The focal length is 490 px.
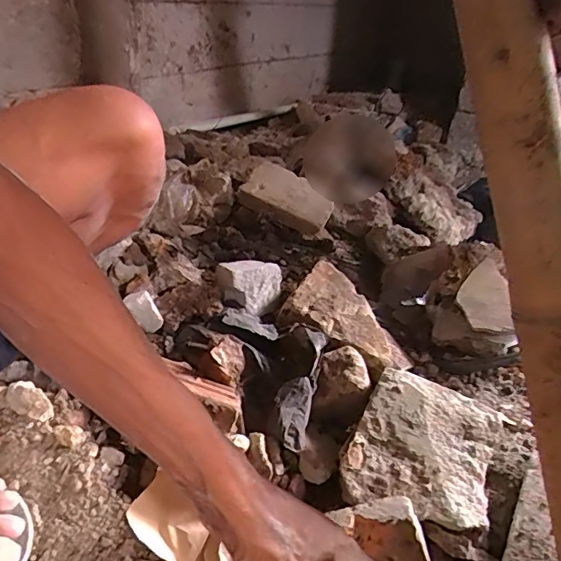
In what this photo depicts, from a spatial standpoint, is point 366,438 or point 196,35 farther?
point 196,35

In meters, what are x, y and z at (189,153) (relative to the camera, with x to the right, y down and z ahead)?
(-0.198, -0.275, 1.061)

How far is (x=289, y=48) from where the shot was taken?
2.371 metres

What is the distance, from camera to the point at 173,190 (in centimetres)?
88.1

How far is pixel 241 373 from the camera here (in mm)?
603

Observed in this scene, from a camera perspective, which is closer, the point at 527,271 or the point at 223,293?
the point at 527,271

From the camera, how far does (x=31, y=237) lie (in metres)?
0.284

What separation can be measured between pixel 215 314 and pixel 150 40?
1.235 m

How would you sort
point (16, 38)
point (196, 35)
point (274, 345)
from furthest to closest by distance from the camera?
point (196, 35) > point (16, 38) > point (274, 345)

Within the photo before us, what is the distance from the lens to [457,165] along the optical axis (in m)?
1.606

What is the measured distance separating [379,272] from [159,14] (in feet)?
3.883

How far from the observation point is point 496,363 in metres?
0.773

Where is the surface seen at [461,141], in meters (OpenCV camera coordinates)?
(0.602, -0.461, 1.622)

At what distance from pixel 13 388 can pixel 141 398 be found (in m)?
0.292

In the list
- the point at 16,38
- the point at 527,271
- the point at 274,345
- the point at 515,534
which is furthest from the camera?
the point at 16,38

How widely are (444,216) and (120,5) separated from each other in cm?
109.9

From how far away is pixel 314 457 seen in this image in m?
0.557

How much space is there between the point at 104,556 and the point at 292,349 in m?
0.308

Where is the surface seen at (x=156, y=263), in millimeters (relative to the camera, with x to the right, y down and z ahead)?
(-171, -23, 671)

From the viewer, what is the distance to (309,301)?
0.695 meters

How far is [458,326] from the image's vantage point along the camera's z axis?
0.791 metres

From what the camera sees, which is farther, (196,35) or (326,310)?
(196,35)

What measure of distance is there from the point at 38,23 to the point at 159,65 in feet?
1.400
